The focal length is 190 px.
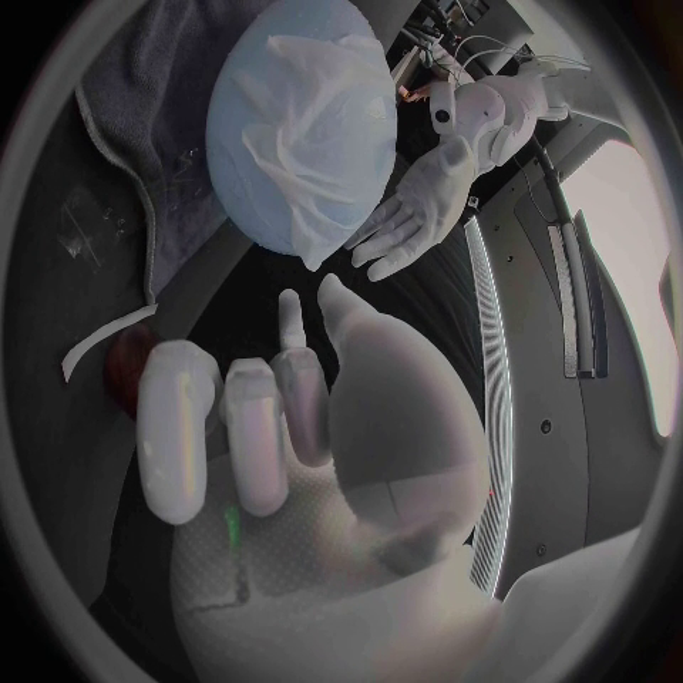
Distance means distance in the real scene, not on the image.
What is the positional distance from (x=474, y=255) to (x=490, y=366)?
3.960 ft

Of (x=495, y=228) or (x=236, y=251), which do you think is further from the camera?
(x=495, y=228)

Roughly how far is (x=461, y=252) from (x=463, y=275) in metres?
0.356

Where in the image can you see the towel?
[157, 185]

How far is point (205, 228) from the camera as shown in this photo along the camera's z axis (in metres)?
0.203

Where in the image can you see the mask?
(319,120)

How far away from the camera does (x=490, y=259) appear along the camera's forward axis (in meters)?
1.630

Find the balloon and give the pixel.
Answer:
(278, 157)

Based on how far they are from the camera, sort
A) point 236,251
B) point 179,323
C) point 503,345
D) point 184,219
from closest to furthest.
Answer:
point 184,219 < point 179,323 < point 236,251 < point 503,345

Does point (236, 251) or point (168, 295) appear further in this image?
point (236, 251)

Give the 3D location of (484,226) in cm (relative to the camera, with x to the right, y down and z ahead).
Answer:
(184.8, -114.2, 181.0)

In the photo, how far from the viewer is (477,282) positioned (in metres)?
1.729

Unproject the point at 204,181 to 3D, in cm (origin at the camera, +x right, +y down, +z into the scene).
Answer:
(-14.8, -14.3, 15.6)

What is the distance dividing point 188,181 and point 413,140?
268.9cm

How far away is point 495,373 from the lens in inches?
48.77

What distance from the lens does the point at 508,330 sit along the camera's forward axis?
4.058 ft

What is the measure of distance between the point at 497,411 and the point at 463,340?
1.723 feet

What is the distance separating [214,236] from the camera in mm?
232

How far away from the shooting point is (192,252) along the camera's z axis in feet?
0.662

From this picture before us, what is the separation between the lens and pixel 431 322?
1182mm

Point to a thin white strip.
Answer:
(97, 337)
